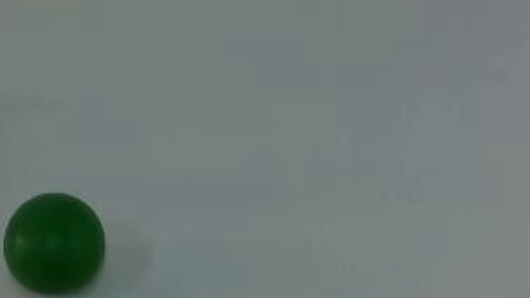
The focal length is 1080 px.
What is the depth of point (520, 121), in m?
0.542
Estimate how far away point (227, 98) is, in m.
0.551
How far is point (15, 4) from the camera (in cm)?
59.8
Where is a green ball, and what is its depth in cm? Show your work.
Pixel: (55, 236)
Edges: (4, 243), (103, 243)
Size in the image = 103 - 4 = 99 px
Physical size ≈ 4.2 cm
Depth = focal length · physical size / size in the image = 1080 · 4.2 / 99 = 45.8 cm
